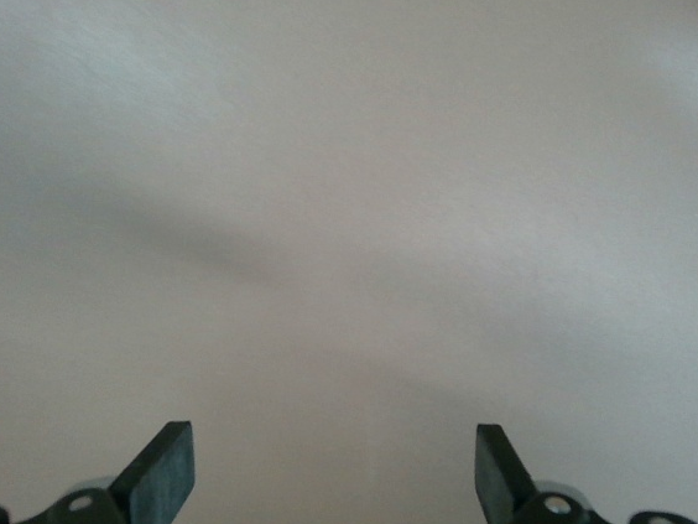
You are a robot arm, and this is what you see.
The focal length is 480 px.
Find the distance between the point at (660,156) and the point at (447,165). Report lengths in cm. Leave out the unit.
Answer: 15.0
How far does the camera sit from the point at (459,228)? Report lengths in cm. Leave out the unit.
Answer: 32.5
I'd like the distance from the camera to the point at (447,165). Report lengths in cm. Leave out the unit.
Answer: 31.8
Check: the point at (359,124) nearer than 23 cm to camera?
Answer: No.
What's the depth of the point at (578,322) in this frame? Report lengths in cm. Leave out the unit.
Answer: 34.0
How much distance separates the camera from the point at (413,493)? Report lengths in cm. Leave out the unit.
Answer: 35.6
Distance from the point at (578,322) to the point at (359,124)? Report lengths in cm. Leave out the unit.
Answer: 20.9
i need the depth for the point at (660,156)
Report lengths in cm. Leave out the unit.
Answer: 32.4
